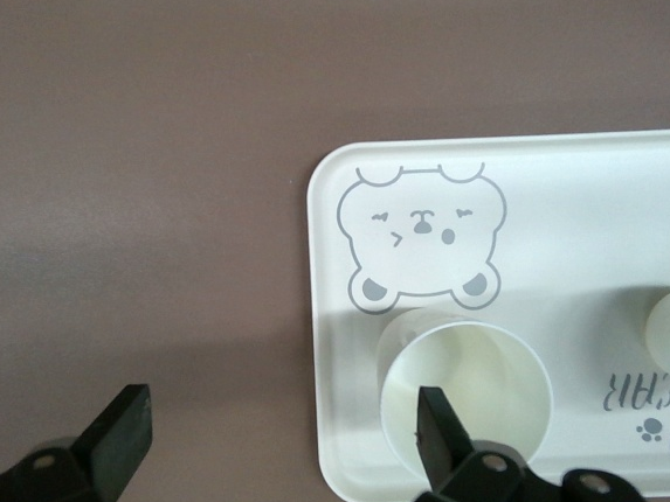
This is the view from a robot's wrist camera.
Which way, left or right, should the view swing so the shot moves off the printed bear and onto the cup? Answer: Right
Approaching the cup to sweep it over to the printed bear: come at it from the left or right, in camera terms? Answer: Right
